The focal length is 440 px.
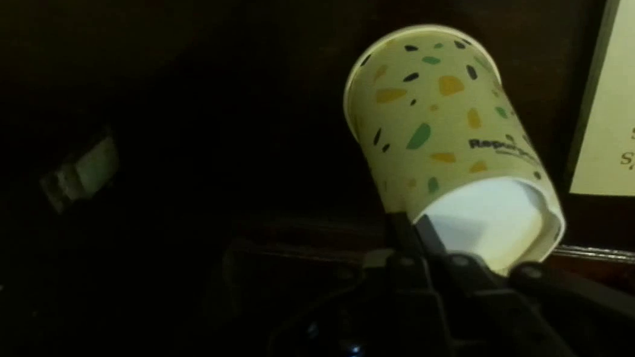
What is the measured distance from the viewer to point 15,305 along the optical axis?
6.70 inches

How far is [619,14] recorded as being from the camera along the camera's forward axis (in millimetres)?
215

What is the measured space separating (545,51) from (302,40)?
141 mm

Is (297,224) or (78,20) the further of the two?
(297,224)

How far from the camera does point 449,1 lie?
0.803 ft

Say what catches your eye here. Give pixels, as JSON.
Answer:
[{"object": "paper cup", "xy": [437, 119]}]

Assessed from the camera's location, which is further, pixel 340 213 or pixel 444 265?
pixel 340 213

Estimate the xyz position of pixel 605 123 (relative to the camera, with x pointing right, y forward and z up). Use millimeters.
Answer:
(164, 248, 31)

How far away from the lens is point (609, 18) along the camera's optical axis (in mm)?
223

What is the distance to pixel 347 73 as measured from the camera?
28.1 centimetres

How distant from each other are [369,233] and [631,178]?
0.178 m

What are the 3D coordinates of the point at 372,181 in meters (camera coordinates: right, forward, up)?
(0.041, 0.325, -0.003)

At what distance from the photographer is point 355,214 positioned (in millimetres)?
345

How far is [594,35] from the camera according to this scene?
9.43 inches

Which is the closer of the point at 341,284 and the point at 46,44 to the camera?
the point at 341,284

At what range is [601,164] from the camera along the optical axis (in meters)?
0.262

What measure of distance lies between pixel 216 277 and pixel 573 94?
29.1 cm

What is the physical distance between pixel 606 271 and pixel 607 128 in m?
0.140
